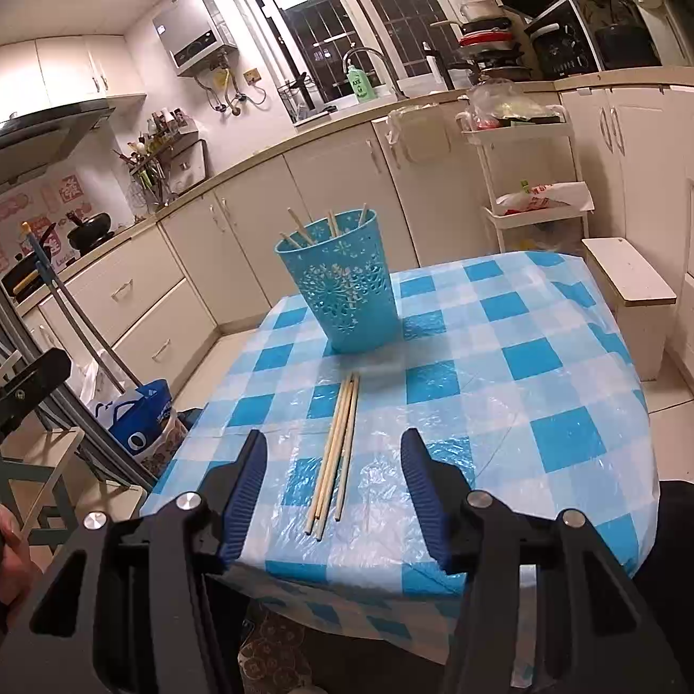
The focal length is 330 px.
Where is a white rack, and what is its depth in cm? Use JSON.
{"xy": [481, 138], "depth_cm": 73.9}
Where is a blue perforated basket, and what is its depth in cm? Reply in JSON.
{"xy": [342, 278], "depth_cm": 36.4}
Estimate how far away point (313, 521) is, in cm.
25.6
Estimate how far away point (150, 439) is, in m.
0.770
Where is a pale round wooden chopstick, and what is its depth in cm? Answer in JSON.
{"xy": [354, 396], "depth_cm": 36.9}
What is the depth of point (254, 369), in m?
0.498
